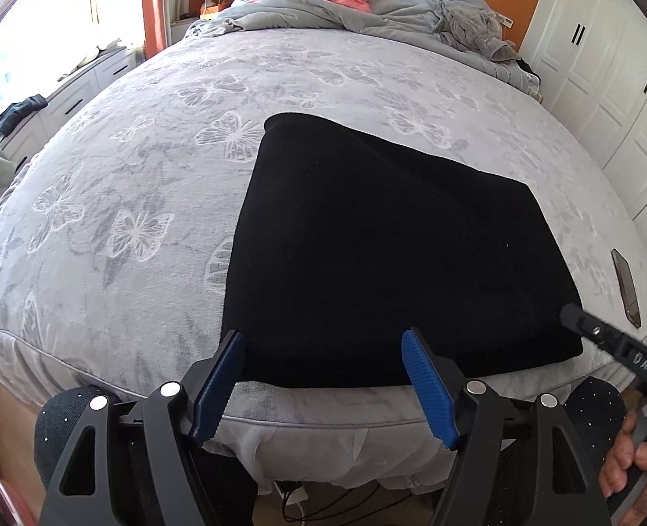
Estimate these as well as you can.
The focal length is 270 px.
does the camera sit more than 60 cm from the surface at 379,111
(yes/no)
No
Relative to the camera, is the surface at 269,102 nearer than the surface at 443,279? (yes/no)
No
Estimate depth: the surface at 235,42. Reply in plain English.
That's 57.5 cm.
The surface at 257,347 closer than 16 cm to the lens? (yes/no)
Yes
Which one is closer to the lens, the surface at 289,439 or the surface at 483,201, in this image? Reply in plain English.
The nearer one is the surface at 289,439.
